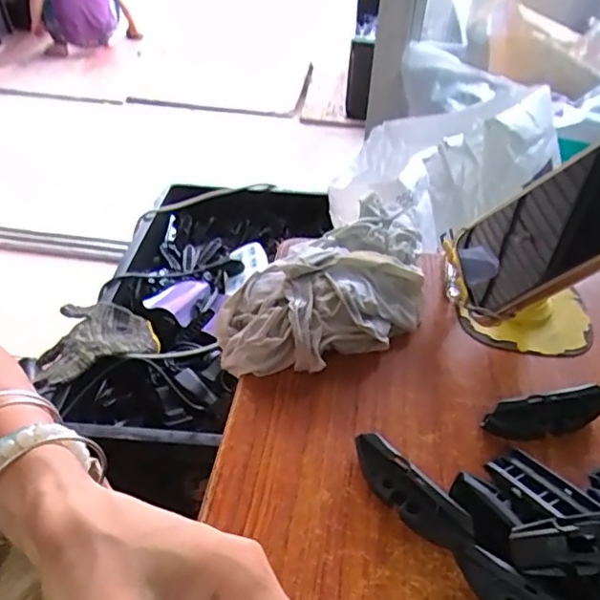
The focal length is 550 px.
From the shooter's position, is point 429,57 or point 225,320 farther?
point 429,57

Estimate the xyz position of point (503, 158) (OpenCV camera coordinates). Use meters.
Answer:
(0.258, -0.180, 0.697)

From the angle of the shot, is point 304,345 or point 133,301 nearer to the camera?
point 304,345

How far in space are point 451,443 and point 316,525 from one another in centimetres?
9.0

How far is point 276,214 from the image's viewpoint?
1.059m

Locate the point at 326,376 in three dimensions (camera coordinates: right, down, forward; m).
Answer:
(0.016, 0.047, 0.336)

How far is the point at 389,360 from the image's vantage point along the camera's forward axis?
1.137 feet

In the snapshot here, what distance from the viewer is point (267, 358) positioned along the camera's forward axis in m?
0.331

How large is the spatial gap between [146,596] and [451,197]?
590mm

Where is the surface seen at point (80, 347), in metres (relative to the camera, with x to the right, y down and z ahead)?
(-0.287, 0.062, 0.718)

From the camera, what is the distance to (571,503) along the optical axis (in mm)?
254

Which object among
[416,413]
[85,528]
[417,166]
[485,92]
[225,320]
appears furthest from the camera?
[485,92]

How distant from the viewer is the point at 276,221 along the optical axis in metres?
1.058

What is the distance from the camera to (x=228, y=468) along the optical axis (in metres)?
0.285

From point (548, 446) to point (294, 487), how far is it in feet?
0.467

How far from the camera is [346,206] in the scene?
497mm

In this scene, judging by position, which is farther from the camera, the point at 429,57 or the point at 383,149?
the point at 429,57

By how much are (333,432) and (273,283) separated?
0.359ft

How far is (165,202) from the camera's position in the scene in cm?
105.5

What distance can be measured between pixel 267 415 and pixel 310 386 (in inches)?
1.31

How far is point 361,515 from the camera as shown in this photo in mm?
270

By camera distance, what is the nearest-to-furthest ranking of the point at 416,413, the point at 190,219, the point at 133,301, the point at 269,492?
the point at 269,492, the point at 416,413, the point at 133,301, the point at 190,219

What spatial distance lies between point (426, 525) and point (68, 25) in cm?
279.5
